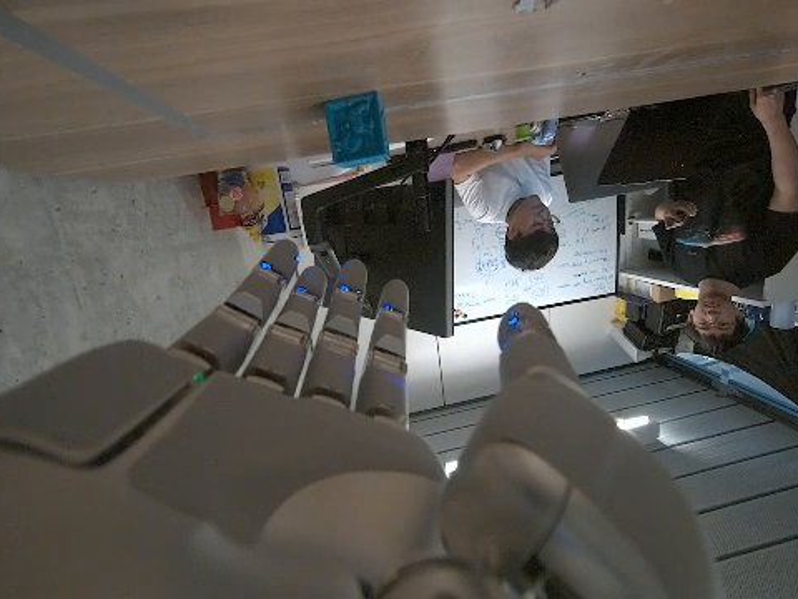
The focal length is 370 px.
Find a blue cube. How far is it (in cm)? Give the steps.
Position in the image: (358, 132)
Endpoints: (330, 135), (384, 124)
Size in pixels = sqrt((384 - 330)**2 + (135 - 124)**2) = 55 px
True size ~ 5.4 cm
Depth = focal length * true size / size in pixels = 370 * 5.4 / 55 = 36.3 cm
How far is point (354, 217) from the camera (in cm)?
112.1
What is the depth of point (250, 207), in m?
0.912
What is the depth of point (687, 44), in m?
0.373
